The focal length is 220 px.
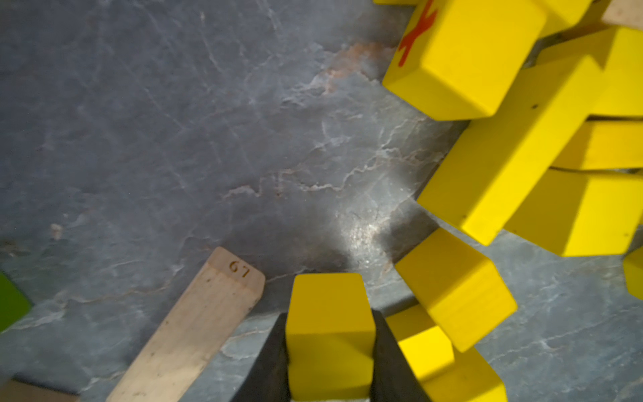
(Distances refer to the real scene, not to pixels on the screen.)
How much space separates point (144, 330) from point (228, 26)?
0.412 ft

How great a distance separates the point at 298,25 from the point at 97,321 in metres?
0.14

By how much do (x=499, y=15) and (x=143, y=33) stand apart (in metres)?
0.11

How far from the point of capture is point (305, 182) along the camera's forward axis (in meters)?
0.10

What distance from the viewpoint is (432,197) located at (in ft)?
0.31

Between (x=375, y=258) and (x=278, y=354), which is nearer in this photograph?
(x=278, y=354)

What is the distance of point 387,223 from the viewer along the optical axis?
0.11 m

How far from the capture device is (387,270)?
113 mm

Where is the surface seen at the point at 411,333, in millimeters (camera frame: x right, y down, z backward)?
(42, 61, -108)

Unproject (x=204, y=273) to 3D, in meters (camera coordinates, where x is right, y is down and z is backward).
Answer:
(-0.045, 0.027, -0.084)

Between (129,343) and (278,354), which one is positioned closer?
(278,354)

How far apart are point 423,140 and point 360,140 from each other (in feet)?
0.09

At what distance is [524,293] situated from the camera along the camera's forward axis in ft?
0.43

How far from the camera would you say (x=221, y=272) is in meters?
0.09

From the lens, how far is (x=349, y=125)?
0.09 m

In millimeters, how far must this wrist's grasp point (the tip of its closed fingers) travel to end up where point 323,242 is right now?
33

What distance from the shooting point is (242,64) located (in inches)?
3.19

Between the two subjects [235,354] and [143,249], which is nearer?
[143,249]

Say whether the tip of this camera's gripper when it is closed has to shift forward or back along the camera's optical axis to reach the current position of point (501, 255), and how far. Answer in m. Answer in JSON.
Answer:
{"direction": "forward", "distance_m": 0.026}

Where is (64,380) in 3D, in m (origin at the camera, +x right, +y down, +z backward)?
(-0.120, 0.079, -0.105)

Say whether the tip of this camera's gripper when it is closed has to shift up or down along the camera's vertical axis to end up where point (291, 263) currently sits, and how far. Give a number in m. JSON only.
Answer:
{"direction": "up", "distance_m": 0.022}

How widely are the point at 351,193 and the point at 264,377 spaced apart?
2.65 inches

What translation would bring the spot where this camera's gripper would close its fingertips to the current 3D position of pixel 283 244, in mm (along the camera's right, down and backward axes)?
(-19, -31, -7)

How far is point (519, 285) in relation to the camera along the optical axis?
129 mm

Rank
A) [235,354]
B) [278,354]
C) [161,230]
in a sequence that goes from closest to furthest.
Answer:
[278,354] → [161,230] → [235,354]

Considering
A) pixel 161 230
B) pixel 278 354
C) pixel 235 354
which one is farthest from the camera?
pixel 235 354

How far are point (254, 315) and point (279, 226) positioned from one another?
0.04 metres
